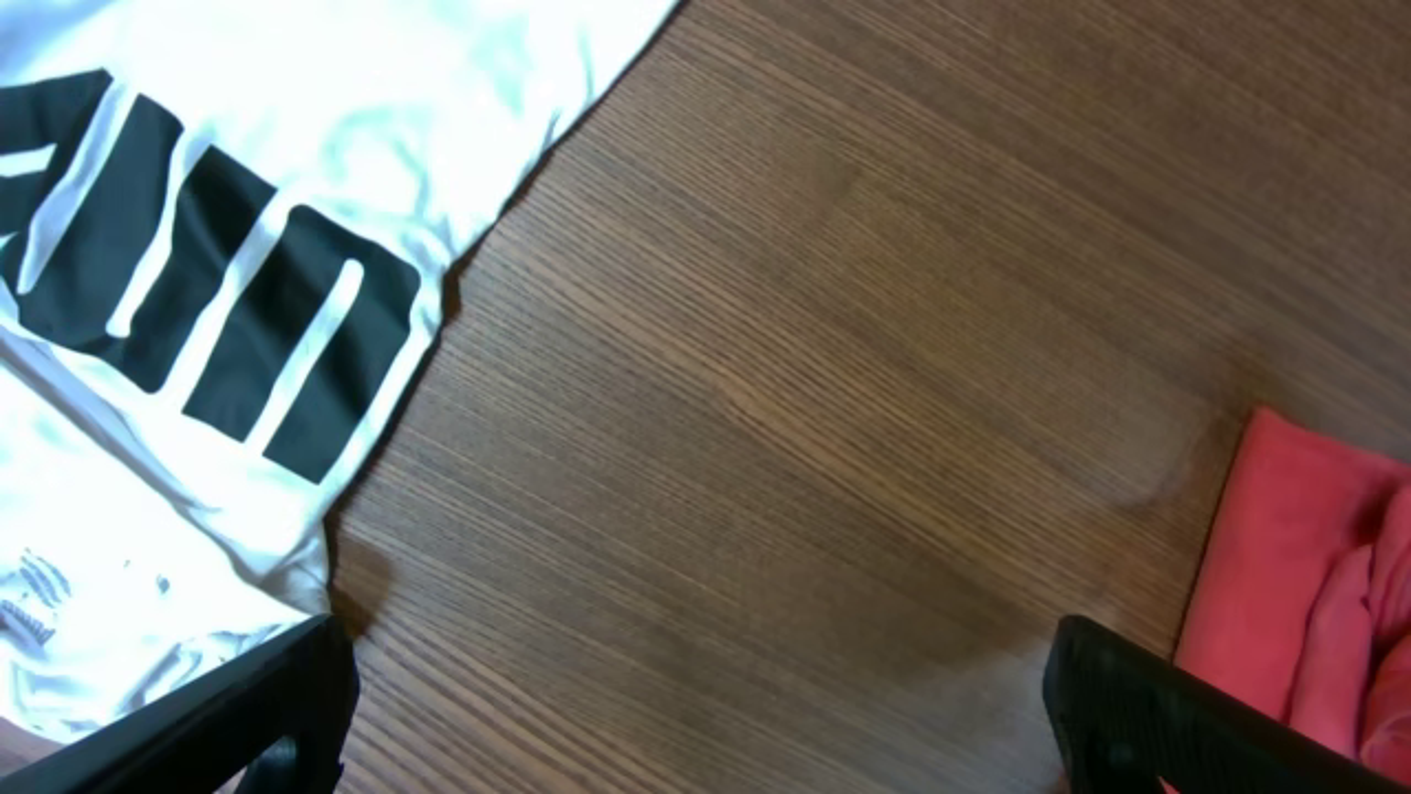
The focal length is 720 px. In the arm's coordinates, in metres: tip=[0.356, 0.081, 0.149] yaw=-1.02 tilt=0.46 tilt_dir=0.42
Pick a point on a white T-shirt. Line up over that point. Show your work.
White T-shirt: pixel (267, 151)
Where the gripper would land: (675, 494)
Gap right in the picture ≈ -0.131 m
Gap up in the picture ≈ 0.111 m
Picture right, in the arm's axes = (cos(yaw), sin(yaw)) = (cos(-1.02), sin(-1.02)) = (0.523, -0.852)
Picture up, in the arm's axes = (-sin(yaw), cos(yaw)) = (0.852, 0.523)
Move = gap right · picture right + gap up · picture up = -0.131 · (0.523, -0.852) + 0.111 · (0.852, 0.523) = (0.026, 0.170) m
New position = tip + move = (0.356, 0.081) + (0.026, 0.170) = (0.382, 0.251) m
Distance to move = √(0.026² + 0.170²) = 0.172 m
Lined up before moving (within 0.02 m)? 0.172 ≥ 0.02, so no
